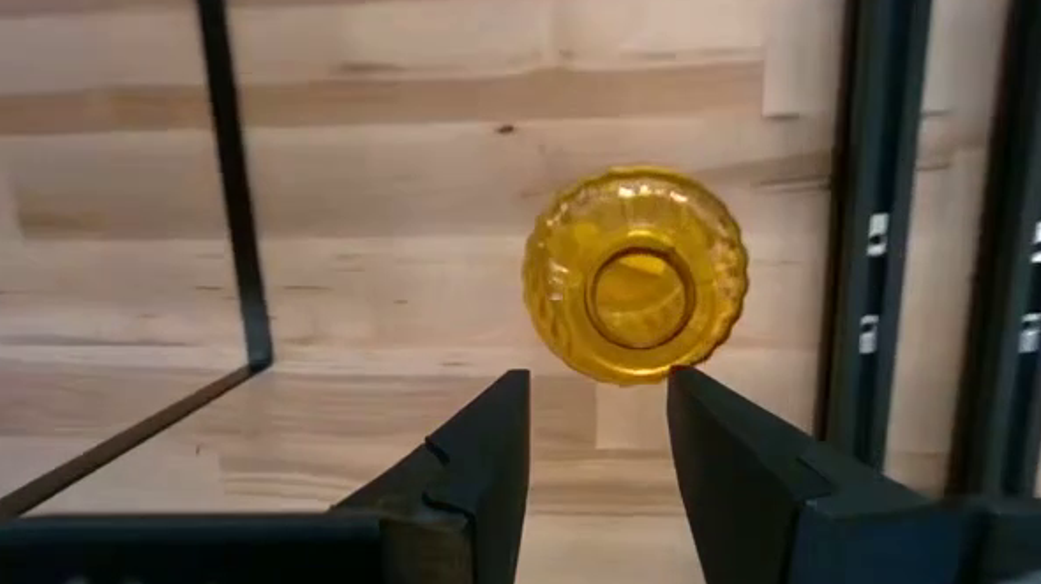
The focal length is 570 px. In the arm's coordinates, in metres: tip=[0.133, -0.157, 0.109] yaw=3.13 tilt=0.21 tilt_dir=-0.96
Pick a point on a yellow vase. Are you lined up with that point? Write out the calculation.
Yellow vase: at (634, 265)
Going straight down, the gripper lands at: (605, 348)
Gap right in the picture ~ 0.006 m
Gap up in the picture ~ 0.020 m
Picture right, in the arm's axes = (cos(yaw), sin(yaw)) = (cos(3.13), sin(3.13)) = (-1.000, 0.012)
Picture up, in the arm's axes = (-sin(yaw), cos(yaw)) = (-0.012, -1.000)
Move = gap right * picture right + gap up * picture up = 0.006 * (-1.000, 0.012) + 0.020 * (-0.012, -1.000) = (-0.006, -0.020) m
New position = tip + move = (0.133, -0.157) + (-0.006, -0.020) = (0.127, -0.177) m
Distance to move = sqrt((-0.006)**2 + (-0.020)**2) = 0.021 m
Lined up (within 0.02 m)? 0.021 >= 0.02, so no
